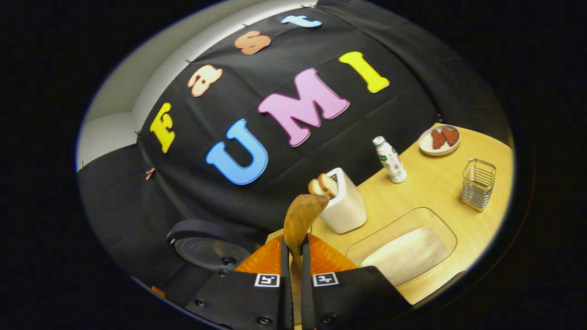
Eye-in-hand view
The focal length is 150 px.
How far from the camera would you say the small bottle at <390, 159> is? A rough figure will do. 0.43 metres
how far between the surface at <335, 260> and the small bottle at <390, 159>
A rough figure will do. 0.48 metres
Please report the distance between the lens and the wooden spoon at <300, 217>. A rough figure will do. 0.10 metres
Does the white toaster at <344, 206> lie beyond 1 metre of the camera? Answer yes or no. No
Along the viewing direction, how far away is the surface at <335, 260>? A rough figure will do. 0.08 metres
